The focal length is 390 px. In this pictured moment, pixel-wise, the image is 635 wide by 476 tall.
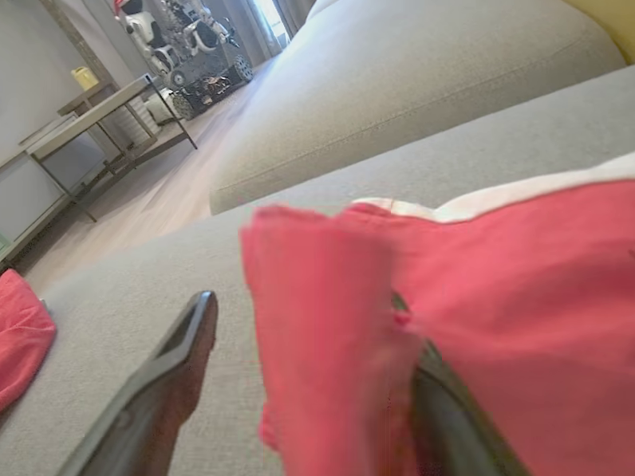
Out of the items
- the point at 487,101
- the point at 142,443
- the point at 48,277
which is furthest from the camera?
the point at 48,277

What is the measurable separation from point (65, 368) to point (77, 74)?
10.583 feet

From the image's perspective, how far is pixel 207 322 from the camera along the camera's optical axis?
0.314 feet

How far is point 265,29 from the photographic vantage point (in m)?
3.498

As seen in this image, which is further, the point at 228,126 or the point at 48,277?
the point at 228,126

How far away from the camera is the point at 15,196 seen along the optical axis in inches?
82.72

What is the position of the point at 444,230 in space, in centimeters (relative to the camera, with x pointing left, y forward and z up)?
(-4.8, 15.3, 0.3)

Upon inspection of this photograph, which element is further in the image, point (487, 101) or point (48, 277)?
point (48, 277)

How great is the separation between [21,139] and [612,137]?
3247mm

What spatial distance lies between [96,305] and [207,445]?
244 millimetres

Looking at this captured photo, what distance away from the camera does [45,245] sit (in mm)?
2318

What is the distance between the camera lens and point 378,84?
536mm

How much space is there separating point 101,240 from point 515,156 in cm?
197.9

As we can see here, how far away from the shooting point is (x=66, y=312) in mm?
378

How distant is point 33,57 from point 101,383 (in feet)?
11.649

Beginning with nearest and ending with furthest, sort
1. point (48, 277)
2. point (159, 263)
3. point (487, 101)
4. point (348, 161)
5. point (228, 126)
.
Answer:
point (159, 263), point (487, 101), point (348, 161), point (48, 277), point (228, 126)

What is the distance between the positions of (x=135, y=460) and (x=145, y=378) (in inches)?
0.68

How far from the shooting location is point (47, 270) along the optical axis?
6.210 feet

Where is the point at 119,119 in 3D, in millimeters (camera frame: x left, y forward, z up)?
(1569, 3075, 942)

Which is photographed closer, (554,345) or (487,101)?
(554,345)

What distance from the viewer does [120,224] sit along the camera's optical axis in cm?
190.3

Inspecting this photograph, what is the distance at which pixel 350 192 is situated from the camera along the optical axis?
0.978ft

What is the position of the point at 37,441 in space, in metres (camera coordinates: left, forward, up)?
(0.181, 0.229, -0.132)
